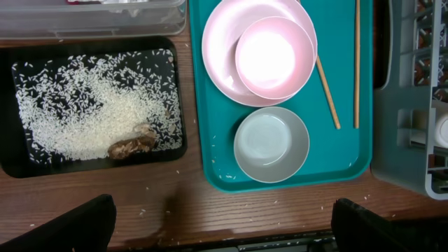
does the black tray at pixel (20,161) fall within 30 cm of gripper tips
Yes or no? No
Could you tell me how far to the left or right the brown scrap at pixel (131,145) is from the fingers? Measure in cm. left: 15
What's the forward offset of the brown scrap at pixel (131,145) from the fingertips along the tool axis? Measure in cm. 24
